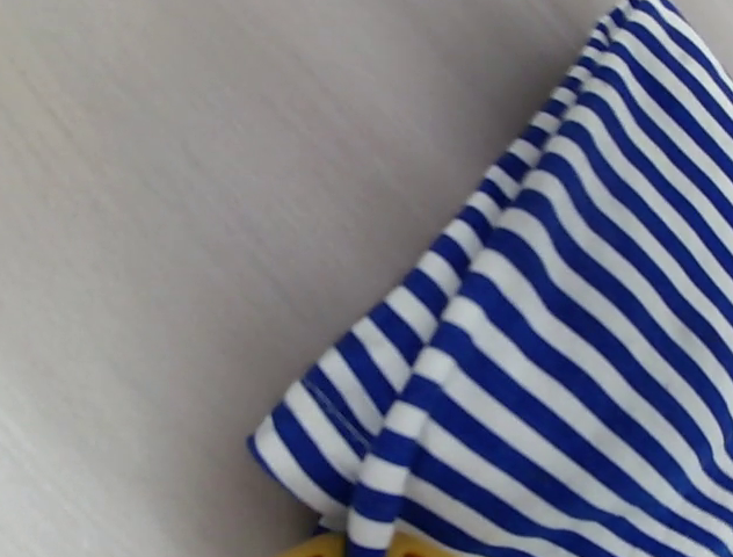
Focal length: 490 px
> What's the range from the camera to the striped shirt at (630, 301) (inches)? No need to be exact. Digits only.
3
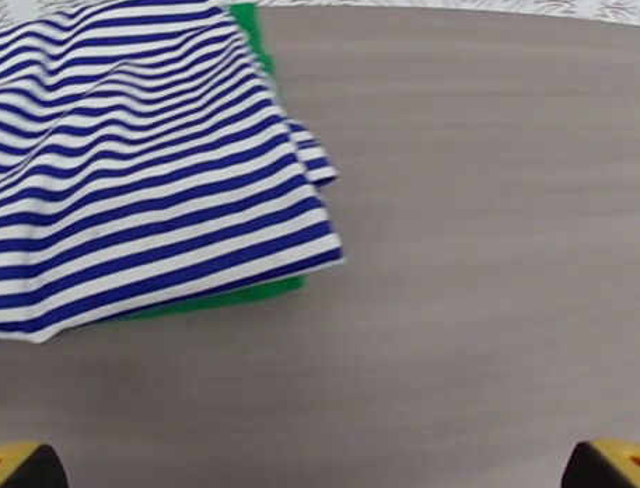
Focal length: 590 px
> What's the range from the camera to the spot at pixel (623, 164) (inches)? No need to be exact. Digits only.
13
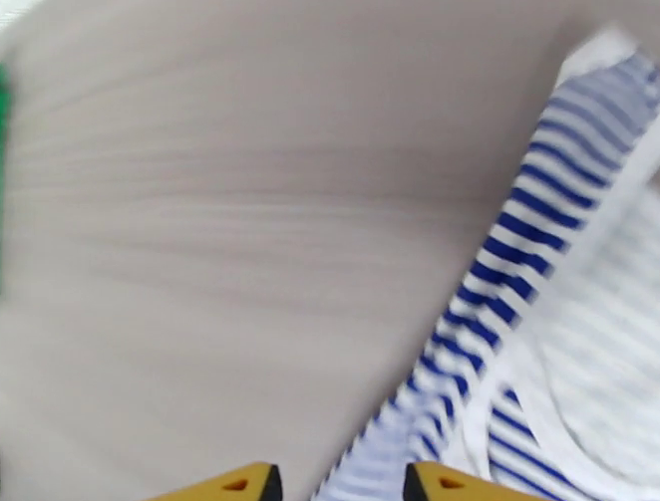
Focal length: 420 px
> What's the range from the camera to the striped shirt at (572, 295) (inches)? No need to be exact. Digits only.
5
